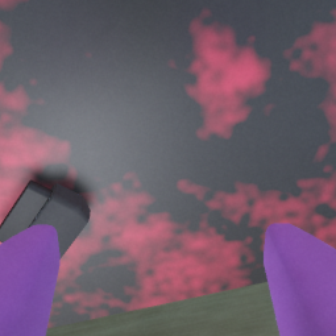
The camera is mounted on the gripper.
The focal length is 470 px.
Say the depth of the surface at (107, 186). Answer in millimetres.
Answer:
Roughly 186 mm.
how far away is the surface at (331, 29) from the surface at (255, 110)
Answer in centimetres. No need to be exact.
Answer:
It's about 4 cm.
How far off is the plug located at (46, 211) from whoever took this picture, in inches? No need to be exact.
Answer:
7 in from the camera.
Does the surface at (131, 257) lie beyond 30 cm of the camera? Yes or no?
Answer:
No.
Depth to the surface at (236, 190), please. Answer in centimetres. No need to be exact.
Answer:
Estimated at 19 cm.
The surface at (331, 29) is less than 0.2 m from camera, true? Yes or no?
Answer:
Yes.
